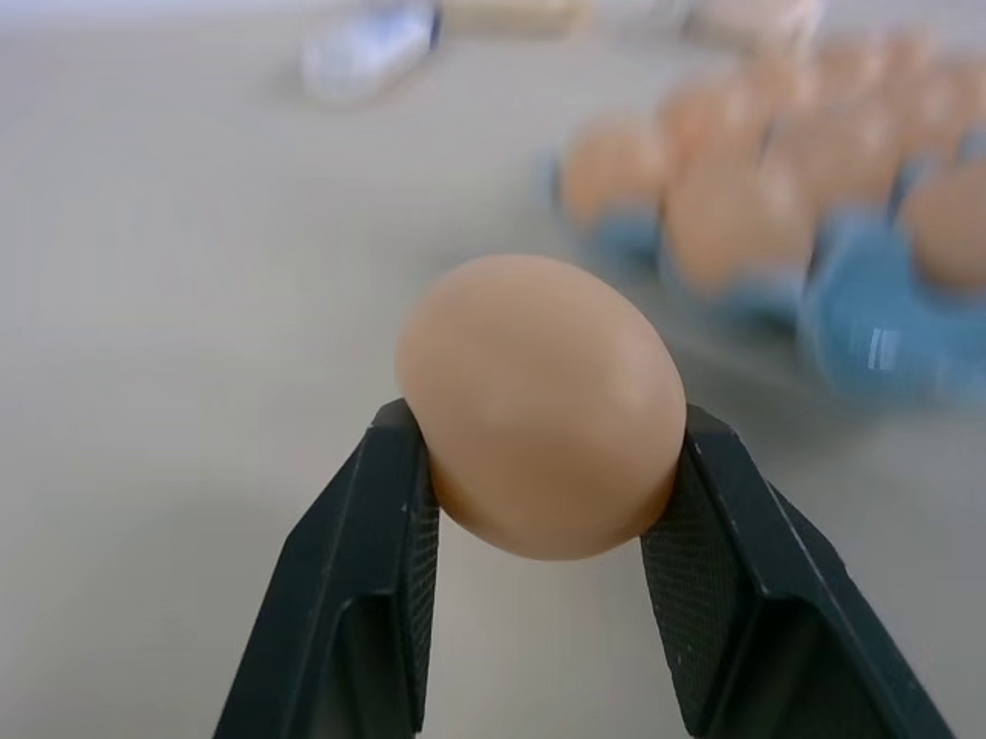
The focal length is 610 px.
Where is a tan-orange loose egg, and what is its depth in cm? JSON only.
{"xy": [538, 404], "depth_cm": 7.5}
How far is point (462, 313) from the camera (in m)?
0.084
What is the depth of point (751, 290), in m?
0.160
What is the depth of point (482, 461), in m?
0.076
